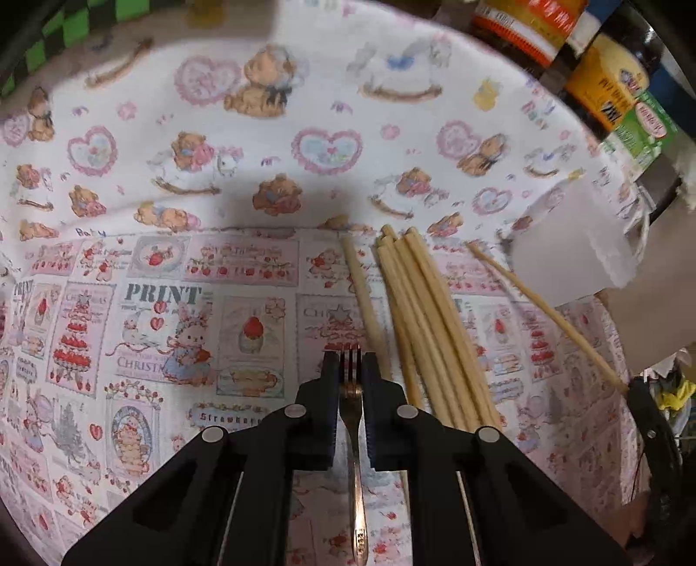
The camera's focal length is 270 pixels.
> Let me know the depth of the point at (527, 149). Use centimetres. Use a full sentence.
From the lens, the point at (527, 149) is about 12.6 cm away.
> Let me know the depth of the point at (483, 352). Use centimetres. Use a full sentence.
From the lens, the point at (483, 352) is about 16.6 cm away.
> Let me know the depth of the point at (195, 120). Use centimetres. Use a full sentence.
From the lens, the point at (195, 120) is about 9.0 cm away.
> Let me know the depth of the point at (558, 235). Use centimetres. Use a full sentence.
From the lens, the point at (558, 235) is about 15.6 cm away.
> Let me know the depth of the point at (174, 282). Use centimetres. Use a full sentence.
From the lens, the point at (174, 282) is about 13.6 cm away.
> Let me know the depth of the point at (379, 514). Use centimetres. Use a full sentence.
From the lens, the point at (379, 514) is about 10.2 cm away.
